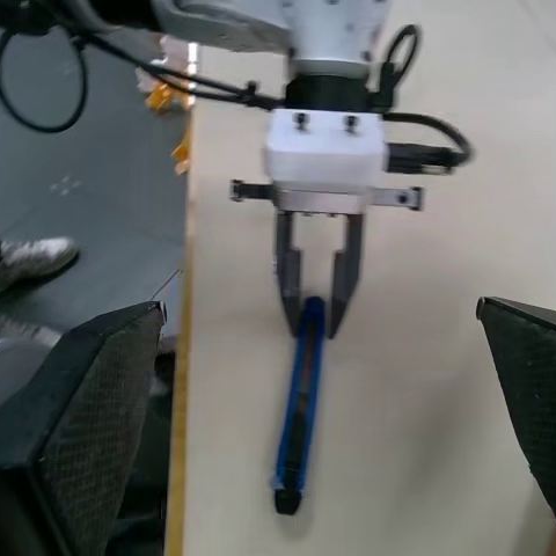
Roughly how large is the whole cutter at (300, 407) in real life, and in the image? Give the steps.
Actual span ≈ 11.6 cm
Opposite edges: (283, 514), (319, 298)
Span in the image = √((319 − 283)² + (514 − 298)²) = 219 px
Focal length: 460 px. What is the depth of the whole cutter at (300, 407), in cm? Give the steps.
Distance = focal length × actual span / span in the image = 460 × 11.6 / 219 = 24.4 cm
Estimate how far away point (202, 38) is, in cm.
25.2
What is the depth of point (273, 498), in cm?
21.0
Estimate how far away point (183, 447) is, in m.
0.221
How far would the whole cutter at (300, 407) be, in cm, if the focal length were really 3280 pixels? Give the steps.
Distance = focal length × actual span / span in the image = 3280 × 11.6 / 219 = 173.7 cm
